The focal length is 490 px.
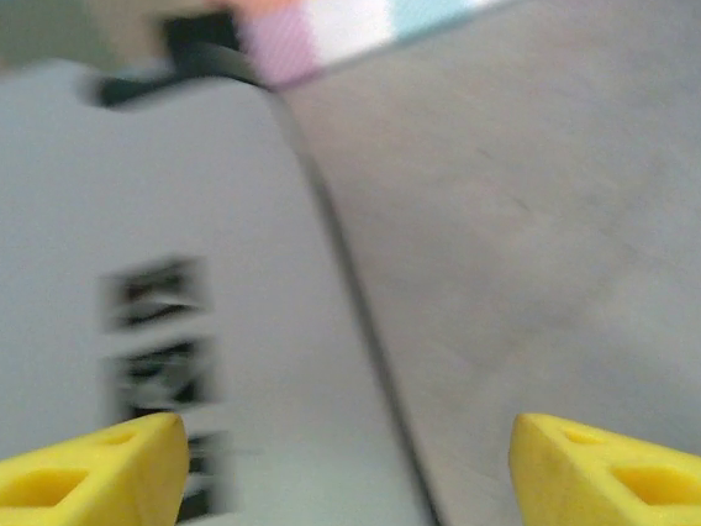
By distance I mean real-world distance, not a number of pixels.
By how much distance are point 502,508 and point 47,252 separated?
0.940ft

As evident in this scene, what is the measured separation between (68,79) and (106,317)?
0.401 feet

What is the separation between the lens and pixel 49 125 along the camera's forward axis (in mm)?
199

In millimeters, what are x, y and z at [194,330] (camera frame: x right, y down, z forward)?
(-48, 21, 147)

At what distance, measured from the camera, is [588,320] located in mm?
349

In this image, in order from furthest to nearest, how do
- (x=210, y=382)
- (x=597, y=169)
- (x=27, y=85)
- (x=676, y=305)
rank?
(x=597, y=169)
(x=676, y=305)
(x=27, y=85)
(x=210, y=382)

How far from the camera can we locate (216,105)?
19.0 centimetres

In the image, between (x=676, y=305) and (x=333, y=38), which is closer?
(x=676, y=305)

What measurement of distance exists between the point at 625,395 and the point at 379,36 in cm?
41.0

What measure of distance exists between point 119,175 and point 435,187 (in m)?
0.293

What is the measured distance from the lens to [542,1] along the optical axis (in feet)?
1.709

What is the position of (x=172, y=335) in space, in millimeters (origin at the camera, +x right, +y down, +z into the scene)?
(-55, 22, 148)

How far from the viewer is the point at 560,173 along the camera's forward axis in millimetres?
413

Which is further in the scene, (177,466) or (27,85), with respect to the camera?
(27,85)

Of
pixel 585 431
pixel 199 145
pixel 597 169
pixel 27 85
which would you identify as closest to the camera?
pixel 585 431

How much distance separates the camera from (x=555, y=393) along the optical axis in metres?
0.328

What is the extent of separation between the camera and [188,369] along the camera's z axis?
5.58 inches

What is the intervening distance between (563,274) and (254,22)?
0.354 meters

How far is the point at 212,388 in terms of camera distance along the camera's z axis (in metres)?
0.138

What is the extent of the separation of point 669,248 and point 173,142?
1.183ft

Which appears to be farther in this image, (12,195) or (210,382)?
(12,195)

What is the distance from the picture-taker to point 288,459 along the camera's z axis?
127 mm

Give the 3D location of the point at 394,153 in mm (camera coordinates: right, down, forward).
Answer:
(40, -101, 448)
